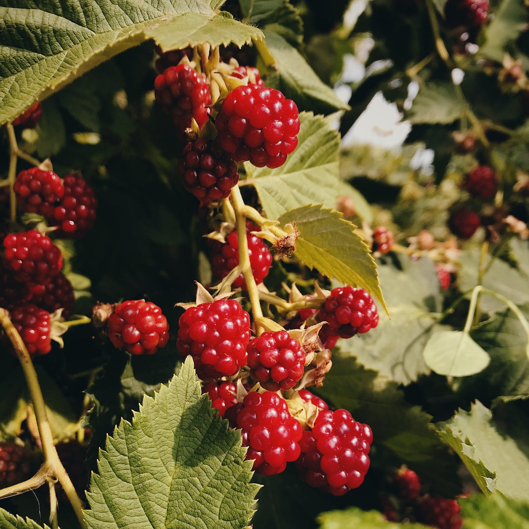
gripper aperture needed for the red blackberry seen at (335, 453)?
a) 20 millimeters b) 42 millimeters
a)
